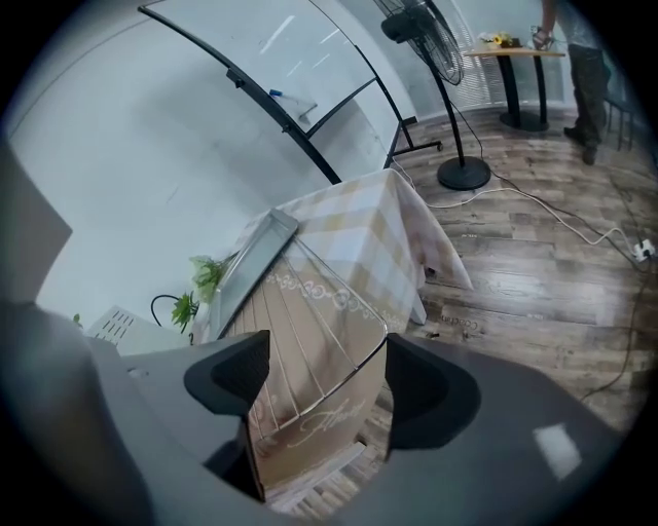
At which pixel can you see the tray, and how far away, in m? -> (252, 263), 0.322 m
What's the depth of the rack at (308, 320) in this frame? Use m. Digits only. -> 0.145
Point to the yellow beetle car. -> not in frame
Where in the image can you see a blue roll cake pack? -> not in the image
